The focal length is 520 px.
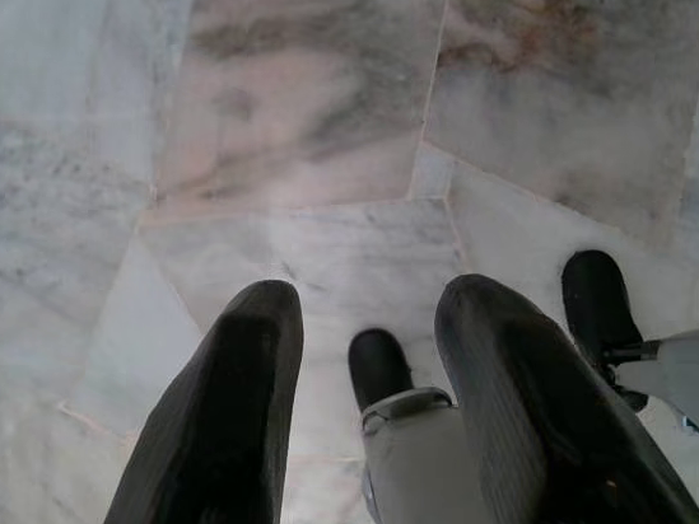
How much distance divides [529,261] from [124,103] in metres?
0.559

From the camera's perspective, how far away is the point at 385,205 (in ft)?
2.167

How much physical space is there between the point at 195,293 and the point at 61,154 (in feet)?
0.841

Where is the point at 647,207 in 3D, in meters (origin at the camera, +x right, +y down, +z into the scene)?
(0.372, -0.067, 0.655)

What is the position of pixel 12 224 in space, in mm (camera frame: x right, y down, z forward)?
(-450, -50, 677)

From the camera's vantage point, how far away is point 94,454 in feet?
2.246

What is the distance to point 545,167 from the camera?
65.5 cm

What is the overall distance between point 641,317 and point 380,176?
372mm

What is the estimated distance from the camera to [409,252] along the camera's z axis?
0.661m

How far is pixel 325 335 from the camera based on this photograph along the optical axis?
2.187 ft

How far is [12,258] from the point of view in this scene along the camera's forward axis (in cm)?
67.9

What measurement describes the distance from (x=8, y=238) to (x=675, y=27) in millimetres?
897

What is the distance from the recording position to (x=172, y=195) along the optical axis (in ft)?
2.193

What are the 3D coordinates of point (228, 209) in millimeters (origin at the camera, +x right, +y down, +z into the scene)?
(-156, -67, 667)

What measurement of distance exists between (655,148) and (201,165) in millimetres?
571

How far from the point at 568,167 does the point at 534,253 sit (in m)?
0.116

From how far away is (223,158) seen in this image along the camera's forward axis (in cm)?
66.5

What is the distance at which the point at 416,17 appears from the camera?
0.655m
